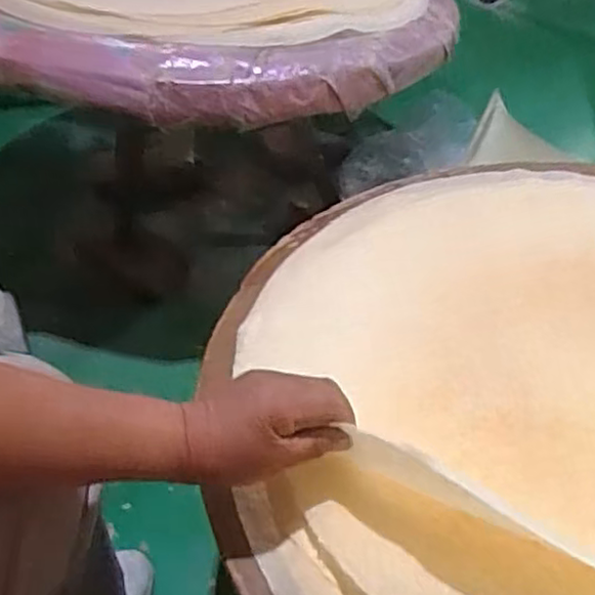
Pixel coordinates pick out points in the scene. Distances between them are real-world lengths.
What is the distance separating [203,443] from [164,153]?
1141mm

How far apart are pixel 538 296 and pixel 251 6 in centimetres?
50.6

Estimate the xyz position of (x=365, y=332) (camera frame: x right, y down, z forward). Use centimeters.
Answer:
(6.7, 3.4, 67.1)

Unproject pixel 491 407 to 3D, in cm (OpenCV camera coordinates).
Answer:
(16.8, 9.5, 58.8)

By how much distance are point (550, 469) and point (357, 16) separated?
646 millimetres

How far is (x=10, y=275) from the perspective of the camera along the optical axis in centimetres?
122.5

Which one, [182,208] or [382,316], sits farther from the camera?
[182,208]

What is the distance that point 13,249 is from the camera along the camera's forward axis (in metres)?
1.28

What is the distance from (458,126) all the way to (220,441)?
3.365 feet

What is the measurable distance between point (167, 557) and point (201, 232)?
24.84 inches

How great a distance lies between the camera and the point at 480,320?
2.193 ft

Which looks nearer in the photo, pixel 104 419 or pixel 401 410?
pixel 104 419

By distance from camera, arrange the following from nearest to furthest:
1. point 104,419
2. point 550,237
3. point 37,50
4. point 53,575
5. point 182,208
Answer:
point 104,419 < point 53,575 < point 550,237 < point 37,50 < point 182,208

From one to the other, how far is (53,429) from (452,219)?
509 millimetres

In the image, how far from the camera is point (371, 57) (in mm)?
890

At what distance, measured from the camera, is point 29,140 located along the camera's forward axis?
5.504 feet

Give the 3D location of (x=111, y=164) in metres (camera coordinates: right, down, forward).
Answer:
(-0.400, -0.285, 1.539)

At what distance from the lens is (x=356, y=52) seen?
2.897ft

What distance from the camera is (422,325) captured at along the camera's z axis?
668 millimetres

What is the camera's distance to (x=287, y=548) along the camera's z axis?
511mm

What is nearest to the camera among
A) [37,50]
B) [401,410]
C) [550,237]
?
[401,410]

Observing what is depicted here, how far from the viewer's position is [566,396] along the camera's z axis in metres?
0.59

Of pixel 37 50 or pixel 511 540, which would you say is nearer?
pixel 511 540
